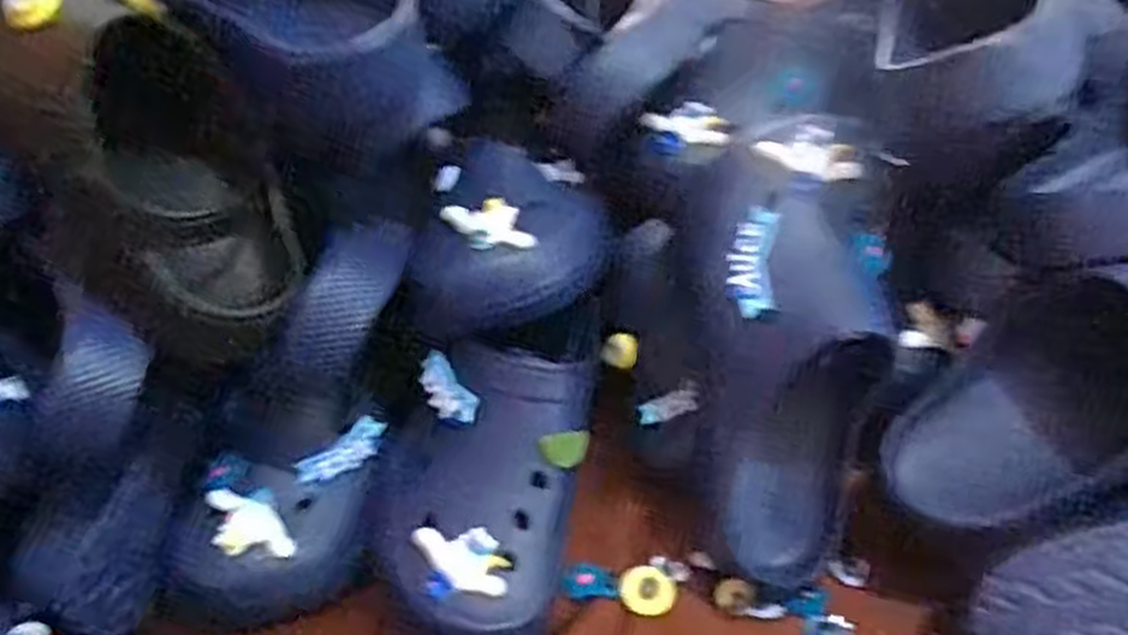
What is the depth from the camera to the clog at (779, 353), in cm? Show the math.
Edge pixels: (785, 118), (803, 588)
Real span parallel to the image plane ≈ 28.2 cm
Span in pixels = sqrt((803 - 785)^2 + (588 - 118)^2) = 470 px
Focal length ≈ 920 px
Depth = focal length * real span / span in pixels = 920 * 28.2 / 470 = 55.2 cm
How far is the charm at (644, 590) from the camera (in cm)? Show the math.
Edge pixels: (617, 590), (678, 590)
Real span parallel to the image plane ≈ 3.6 cm
Span in pixels = 678 - 617 = 61 px
Depth = focal length * real span / span in pixels = 920 * 3.6 / 61 = 54.3 cm
